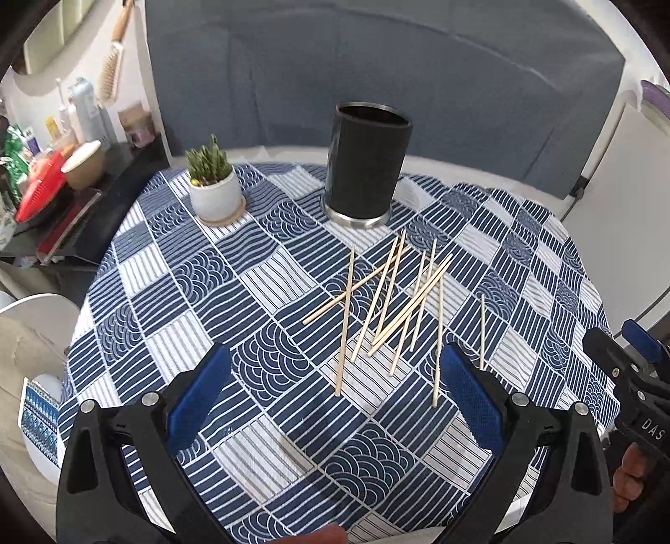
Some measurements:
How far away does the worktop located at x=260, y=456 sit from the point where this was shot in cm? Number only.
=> 19.4
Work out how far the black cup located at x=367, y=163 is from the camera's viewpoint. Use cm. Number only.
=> 30.2
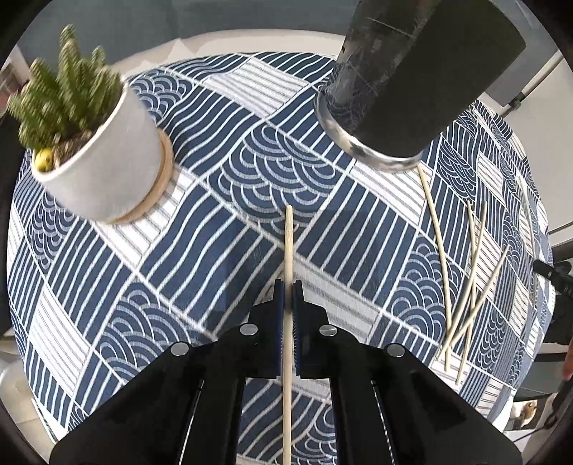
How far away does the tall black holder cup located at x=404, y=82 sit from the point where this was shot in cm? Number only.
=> 10.0
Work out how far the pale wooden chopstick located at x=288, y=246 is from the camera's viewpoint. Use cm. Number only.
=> 13.6
